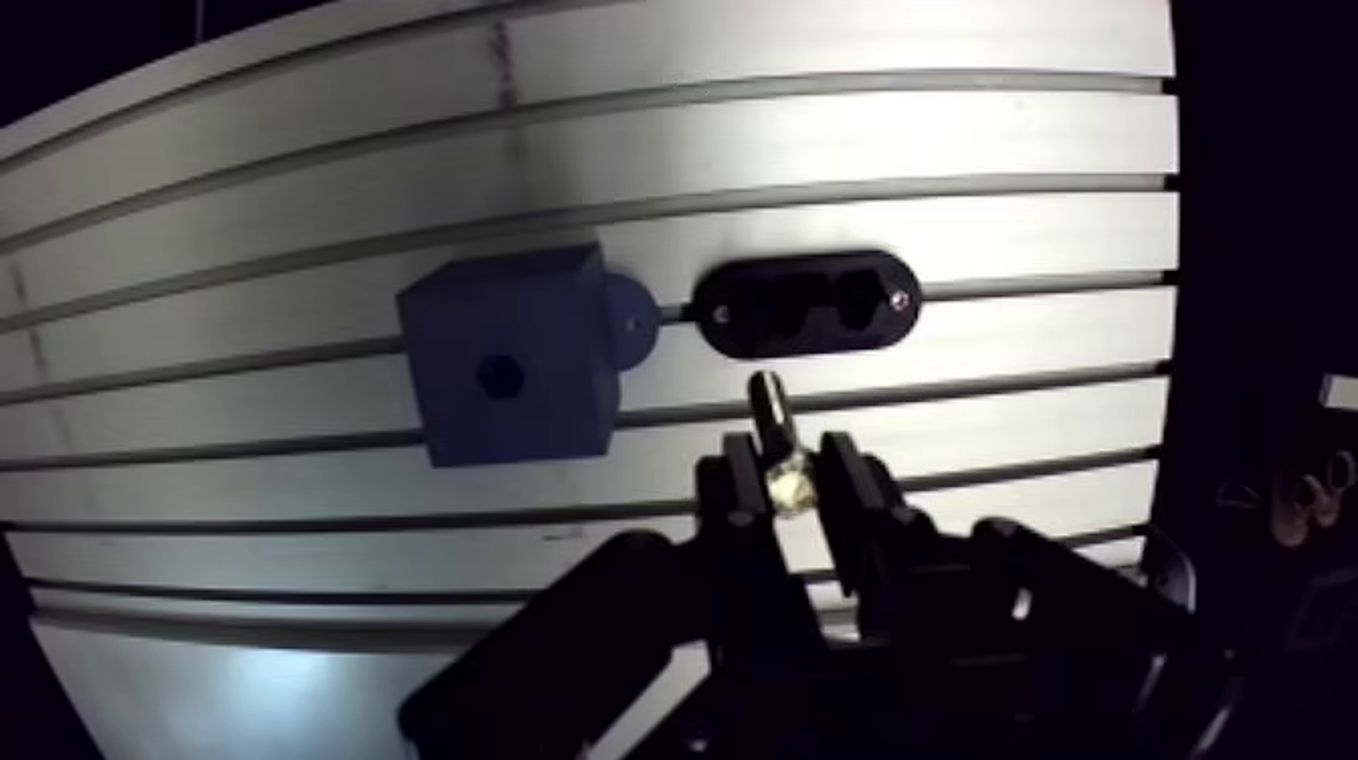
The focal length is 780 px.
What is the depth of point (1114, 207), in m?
0.320
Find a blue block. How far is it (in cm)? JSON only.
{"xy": [510, 360], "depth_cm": 29.9}
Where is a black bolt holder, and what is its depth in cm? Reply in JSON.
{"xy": [807, 304], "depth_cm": 33.3}
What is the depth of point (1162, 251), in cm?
32.4
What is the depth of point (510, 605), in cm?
41.6
